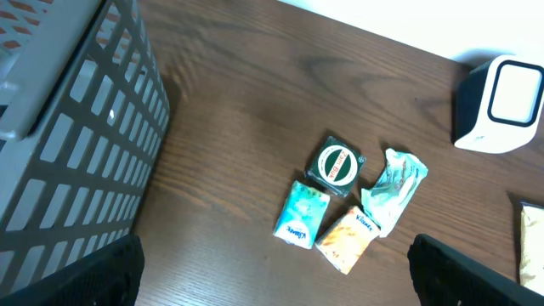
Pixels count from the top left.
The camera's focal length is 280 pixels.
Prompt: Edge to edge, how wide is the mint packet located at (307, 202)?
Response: Around 0.050 meters.

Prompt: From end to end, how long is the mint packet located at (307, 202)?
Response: Around 0.075 meters.

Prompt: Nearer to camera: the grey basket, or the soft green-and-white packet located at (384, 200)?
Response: The grey basket.

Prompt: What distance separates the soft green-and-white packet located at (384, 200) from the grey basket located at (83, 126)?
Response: Around 0.336 meters.

